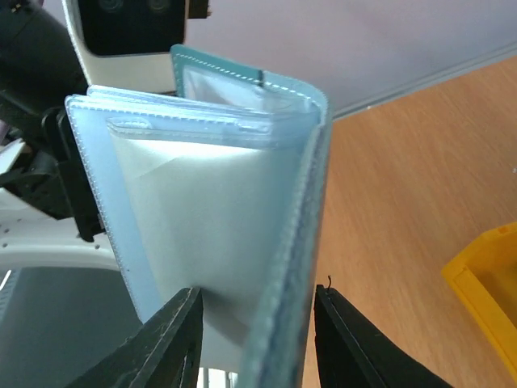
Looking down the gripper's axis, the fingertips are behind the yellow bin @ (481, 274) by twenty centimetres.
